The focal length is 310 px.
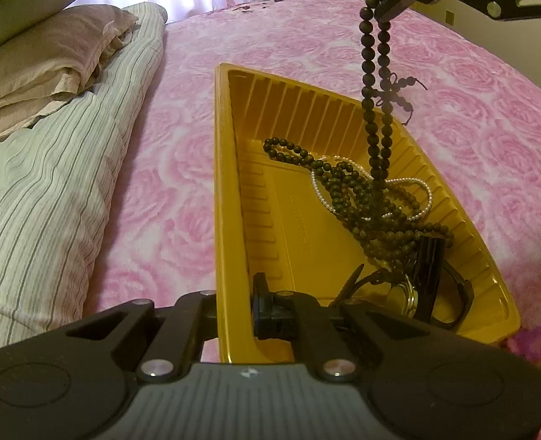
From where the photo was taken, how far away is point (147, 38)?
0.616 meters

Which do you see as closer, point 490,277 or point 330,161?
point 490,277

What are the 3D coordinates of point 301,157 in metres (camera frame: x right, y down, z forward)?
(0.029, -0.058, 0.288)

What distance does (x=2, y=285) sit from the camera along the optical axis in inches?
6.40

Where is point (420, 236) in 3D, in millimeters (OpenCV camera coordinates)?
(103, 12, 196)

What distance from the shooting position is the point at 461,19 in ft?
4.371

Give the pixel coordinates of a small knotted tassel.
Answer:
(394, 91)

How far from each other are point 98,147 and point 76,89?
150 millimetres

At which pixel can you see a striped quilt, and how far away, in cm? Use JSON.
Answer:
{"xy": [28, 189], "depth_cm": 23.2}

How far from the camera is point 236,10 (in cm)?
94.7

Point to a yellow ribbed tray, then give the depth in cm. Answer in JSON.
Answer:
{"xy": [232, 198], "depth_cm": 14.5}

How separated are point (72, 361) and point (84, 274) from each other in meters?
0.226

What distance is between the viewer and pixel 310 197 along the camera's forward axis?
26.2cm

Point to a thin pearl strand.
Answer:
(429, 197)

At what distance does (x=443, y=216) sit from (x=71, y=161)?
363 millimetres

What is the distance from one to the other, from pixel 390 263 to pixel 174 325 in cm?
18.0

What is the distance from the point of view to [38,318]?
171 mm

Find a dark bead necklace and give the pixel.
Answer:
(373, 106)

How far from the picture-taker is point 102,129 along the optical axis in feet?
1.086

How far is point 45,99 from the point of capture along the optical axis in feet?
1.194

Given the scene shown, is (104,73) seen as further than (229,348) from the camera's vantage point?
Yes

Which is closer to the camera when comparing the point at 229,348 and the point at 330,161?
the point at 229,348
